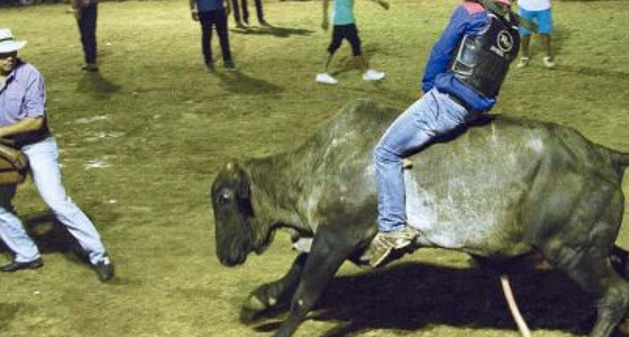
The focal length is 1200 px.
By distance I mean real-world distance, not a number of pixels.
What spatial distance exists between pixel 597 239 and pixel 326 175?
67.0 inches

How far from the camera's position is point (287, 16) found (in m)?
22.6

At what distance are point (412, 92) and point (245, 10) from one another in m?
6.57

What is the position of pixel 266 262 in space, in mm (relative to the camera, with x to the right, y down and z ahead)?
(-371, 731, 9347)

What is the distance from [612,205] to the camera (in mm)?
7033

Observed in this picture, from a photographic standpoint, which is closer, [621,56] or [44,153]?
[44,153]

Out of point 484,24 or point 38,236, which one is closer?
point 484,24

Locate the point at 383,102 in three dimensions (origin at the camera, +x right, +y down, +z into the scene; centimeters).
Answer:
(84, -81, 1463)

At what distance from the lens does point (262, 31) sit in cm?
2073

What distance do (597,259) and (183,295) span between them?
3133 mm

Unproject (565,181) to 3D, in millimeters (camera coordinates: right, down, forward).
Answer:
(1496, 80, 7032)

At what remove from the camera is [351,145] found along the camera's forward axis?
24.4ft

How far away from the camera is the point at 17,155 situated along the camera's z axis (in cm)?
859

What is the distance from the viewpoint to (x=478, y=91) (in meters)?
7.08

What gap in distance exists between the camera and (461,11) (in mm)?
7135

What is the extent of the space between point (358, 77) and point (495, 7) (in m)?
9.13

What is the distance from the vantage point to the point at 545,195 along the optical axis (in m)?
7.03

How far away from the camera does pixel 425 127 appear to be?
710 centimetres

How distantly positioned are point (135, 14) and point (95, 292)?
15.7 metres

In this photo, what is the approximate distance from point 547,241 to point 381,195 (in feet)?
3.36

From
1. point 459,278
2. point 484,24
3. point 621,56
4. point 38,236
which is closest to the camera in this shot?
point 484,24

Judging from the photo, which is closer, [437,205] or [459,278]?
[437,205]

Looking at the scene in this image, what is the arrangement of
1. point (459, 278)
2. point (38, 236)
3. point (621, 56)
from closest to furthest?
point (459, 278), point (38, 236), point (621, 56)
